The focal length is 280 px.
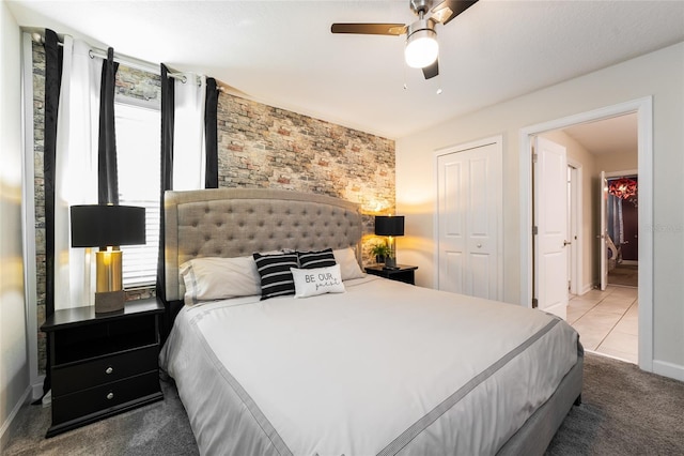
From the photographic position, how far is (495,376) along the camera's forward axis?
120cm

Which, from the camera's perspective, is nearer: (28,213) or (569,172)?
(28,213)

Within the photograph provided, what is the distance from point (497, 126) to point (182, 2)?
3.24 meters

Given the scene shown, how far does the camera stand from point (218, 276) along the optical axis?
2.33 metres

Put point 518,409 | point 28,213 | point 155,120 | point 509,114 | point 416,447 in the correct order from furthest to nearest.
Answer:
point 509,114
point 155,120
point 28,213
point 518,409
point 416,447

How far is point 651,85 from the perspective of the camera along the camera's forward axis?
7.70 ft

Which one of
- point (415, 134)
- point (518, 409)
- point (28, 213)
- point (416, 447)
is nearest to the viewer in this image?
point (416, 447)

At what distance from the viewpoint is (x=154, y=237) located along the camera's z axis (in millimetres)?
2541

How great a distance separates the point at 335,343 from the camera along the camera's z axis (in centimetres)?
143

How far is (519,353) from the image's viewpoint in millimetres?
1397

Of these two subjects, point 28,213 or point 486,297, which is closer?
point 28,213

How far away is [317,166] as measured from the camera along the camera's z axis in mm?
3617

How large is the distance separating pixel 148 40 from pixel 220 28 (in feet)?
2.02

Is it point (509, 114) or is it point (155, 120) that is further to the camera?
point (509, 114)

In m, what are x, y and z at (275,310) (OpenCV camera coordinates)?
(-0.47, 0.59, 2.00)

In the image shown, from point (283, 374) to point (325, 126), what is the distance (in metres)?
3.19

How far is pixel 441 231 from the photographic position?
13.0 feet

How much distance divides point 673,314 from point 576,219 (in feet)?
10.4

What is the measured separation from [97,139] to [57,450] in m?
2.09

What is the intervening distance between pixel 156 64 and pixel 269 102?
1.07 metres

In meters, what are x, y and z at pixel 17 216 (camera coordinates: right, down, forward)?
(-2.18, -0.08, 1.90)

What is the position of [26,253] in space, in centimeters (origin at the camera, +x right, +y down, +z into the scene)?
(-225, 18, 201)

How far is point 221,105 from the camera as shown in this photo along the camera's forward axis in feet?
9.50
